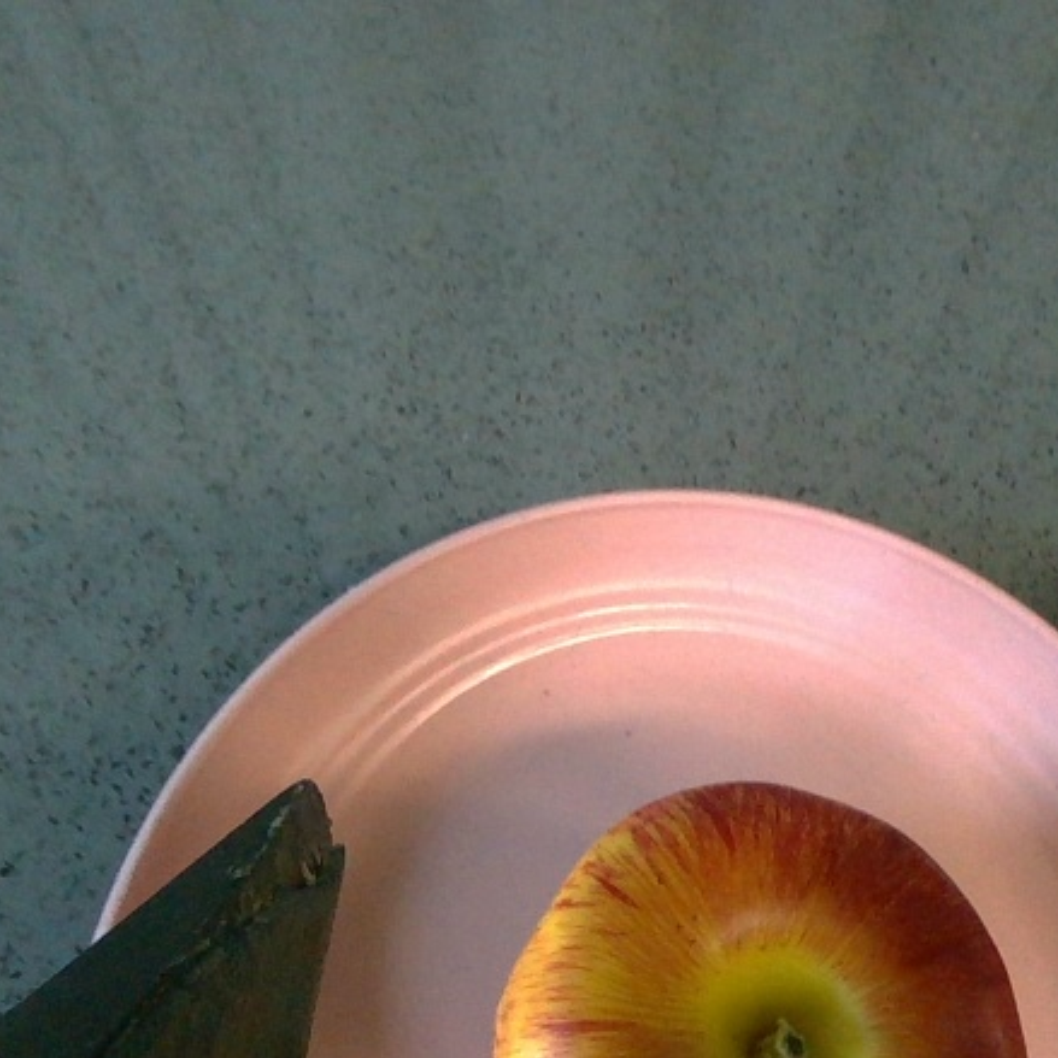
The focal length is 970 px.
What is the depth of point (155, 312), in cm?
26.3
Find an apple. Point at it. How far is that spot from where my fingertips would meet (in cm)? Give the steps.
Where the fingertips would meet: pixel (715, 795), depth ≈ 10.2 cm
Apple: pixel (765, 986), depth ≈ 11.8 cm
Ahead = object depth - fingertip depth = 11.8 - 10.2 = 1.6 cm
Right of the fingertips ≈ 0.8 cm
Down from the fingertips ≈ 2.7 cm
Total distance = √(ahead² + right² + down²) = √(1.6² + 0.8² + 2.7²) = 3.2 cm
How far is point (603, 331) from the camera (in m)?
0.269
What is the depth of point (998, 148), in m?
0.328
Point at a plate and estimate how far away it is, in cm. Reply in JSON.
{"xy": [584, 654], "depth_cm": 20.5}
